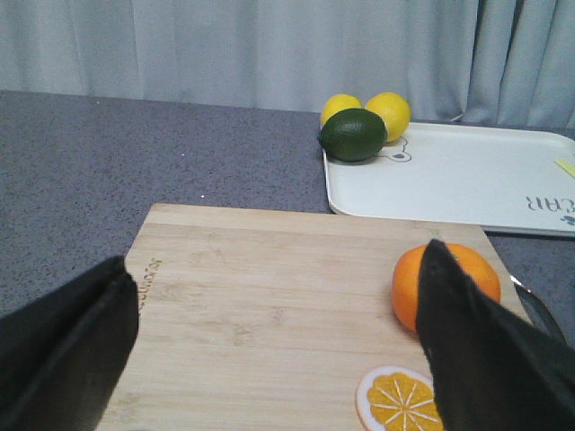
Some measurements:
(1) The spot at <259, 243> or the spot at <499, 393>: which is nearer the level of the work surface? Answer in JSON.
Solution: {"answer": "spot at <259, 243>"}
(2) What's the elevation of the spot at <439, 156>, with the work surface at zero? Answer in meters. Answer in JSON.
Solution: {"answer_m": 0.000}
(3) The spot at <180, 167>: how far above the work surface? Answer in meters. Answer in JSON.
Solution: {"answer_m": 0.000}
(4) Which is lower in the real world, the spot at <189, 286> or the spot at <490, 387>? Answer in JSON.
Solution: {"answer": "spot at <189, 286>"}
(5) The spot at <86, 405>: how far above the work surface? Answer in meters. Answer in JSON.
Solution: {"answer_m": 0.187}
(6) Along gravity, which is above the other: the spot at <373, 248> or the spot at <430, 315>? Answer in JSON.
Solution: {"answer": "spot at <430, 315>"}
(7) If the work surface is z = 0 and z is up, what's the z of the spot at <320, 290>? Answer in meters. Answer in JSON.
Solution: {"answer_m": 0.016}
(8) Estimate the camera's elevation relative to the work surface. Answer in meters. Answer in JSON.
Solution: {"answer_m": 0.264}
